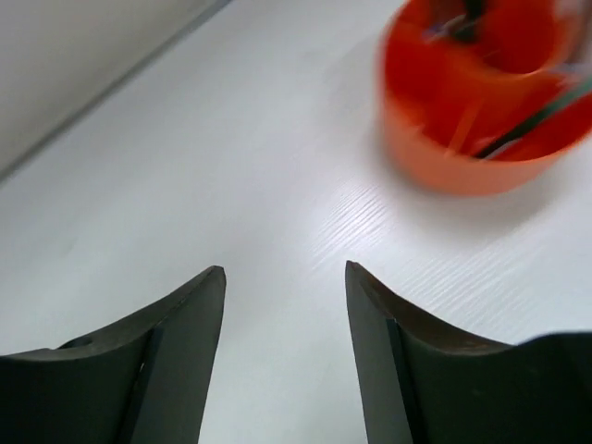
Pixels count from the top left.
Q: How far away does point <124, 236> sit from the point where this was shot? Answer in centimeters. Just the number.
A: 37.1
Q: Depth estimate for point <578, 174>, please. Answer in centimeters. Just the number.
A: 29.8
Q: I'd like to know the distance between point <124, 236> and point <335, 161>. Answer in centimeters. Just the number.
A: 22.5
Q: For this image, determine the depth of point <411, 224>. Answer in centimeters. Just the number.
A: 31.6
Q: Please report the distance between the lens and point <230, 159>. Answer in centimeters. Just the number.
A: 36.6
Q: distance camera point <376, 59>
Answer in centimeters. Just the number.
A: 35.8
